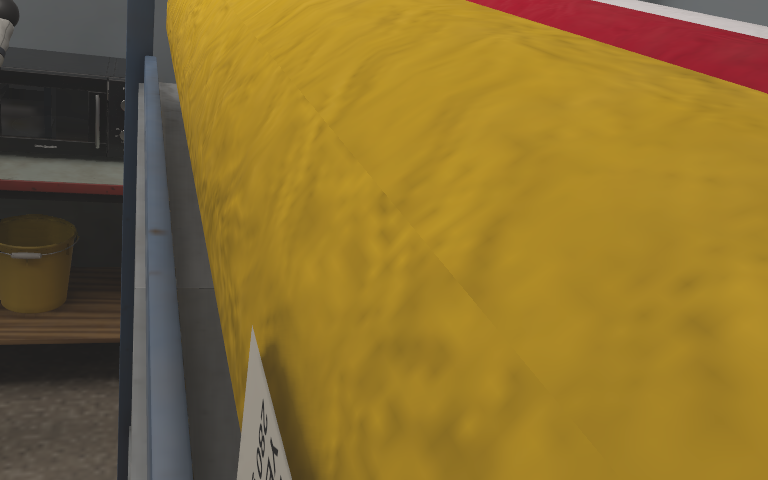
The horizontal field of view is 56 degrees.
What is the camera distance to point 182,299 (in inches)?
19.04

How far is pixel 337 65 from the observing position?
0.275 metres

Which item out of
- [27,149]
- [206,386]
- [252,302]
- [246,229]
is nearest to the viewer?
[252,302]

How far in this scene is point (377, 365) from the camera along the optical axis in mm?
143

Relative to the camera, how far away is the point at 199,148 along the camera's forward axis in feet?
1.293

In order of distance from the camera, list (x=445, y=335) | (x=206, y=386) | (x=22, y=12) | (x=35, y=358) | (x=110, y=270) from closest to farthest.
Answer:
(x=445, y=335) < (x=206, y=386) < (x=22, y=12) < (x=35, y=358) < (x=110, y=270)

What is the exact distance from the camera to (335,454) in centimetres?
14.2

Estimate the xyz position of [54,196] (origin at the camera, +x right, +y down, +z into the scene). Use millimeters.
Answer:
(-980, -129, 2158)

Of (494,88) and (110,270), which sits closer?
(494,88)

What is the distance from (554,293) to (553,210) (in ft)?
0.074

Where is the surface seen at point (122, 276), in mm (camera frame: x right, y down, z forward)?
(-414, 58, 1147)

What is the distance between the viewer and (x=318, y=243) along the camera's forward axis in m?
0.192

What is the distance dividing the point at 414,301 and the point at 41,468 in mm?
2353

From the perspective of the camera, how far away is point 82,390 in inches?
99.31

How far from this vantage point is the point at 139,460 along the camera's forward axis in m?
0.338

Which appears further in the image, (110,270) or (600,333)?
(110,270)

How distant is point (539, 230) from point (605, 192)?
0.046 feet

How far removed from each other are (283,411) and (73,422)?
2.467 meters

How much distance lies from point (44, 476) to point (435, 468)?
2.344m

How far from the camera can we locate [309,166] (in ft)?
0.743

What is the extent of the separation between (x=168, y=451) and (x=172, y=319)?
105mm

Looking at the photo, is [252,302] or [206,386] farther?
[206,386]

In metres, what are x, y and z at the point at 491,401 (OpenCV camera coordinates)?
(0.017, 0.025, 0.114)
